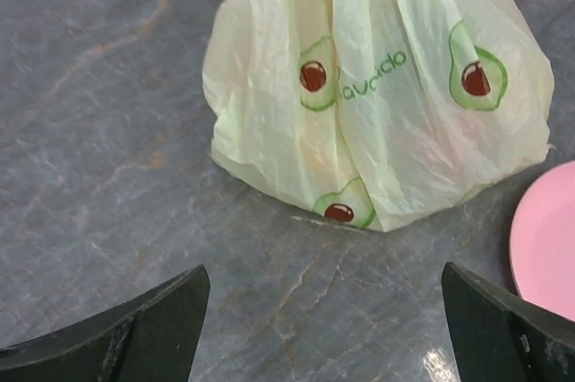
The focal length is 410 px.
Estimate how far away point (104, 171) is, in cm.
36.6
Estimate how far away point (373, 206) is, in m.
0.31
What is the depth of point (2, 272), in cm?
32.9
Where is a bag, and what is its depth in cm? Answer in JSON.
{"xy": [375, 96], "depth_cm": 28.1}
